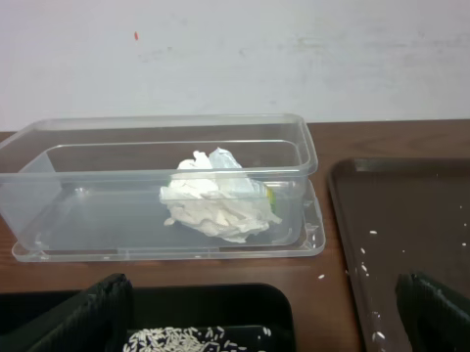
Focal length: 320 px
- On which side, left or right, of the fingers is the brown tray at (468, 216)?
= right
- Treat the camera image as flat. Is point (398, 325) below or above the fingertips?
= below
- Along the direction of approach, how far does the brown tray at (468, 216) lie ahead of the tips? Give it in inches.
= 9.4
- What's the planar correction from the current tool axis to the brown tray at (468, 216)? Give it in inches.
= right by 9.4 / down by 5.2
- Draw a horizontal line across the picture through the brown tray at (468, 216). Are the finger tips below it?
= yes
